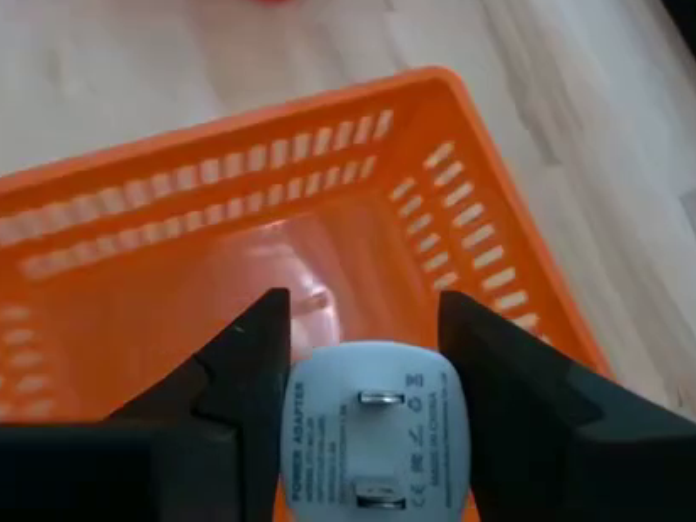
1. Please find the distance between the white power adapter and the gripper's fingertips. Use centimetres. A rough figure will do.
3 cm
